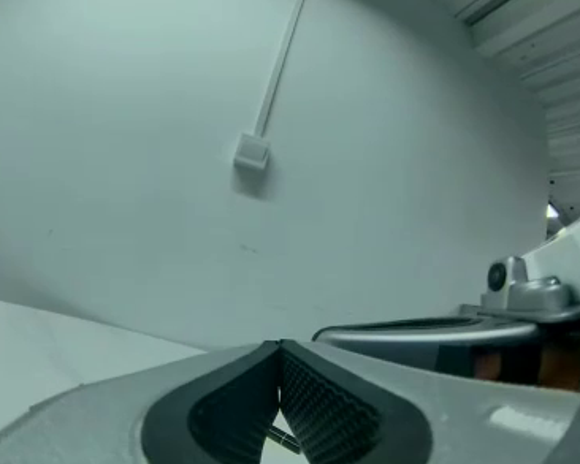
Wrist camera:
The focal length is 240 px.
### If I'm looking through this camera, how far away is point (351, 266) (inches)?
About 30.2 inches.

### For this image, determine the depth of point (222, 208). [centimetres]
I'd say 64.6 centimetres.

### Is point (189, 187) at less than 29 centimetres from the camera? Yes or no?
no

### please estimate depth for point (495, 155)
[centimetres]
The depth is 100.8 centimetres.

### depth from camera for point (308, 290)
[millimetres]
Around 728 millimetres.

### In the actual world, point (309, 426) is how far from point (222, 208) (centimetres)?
Approximately 61.5 centimetres.

